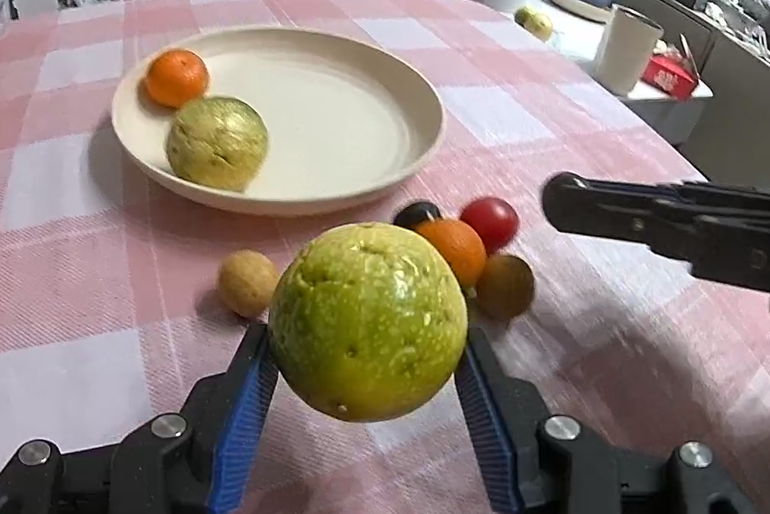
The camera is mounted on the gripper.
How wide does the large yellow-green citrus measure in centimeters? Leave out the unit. 4.7
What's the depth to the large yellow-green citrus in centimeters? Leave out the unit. 9.7
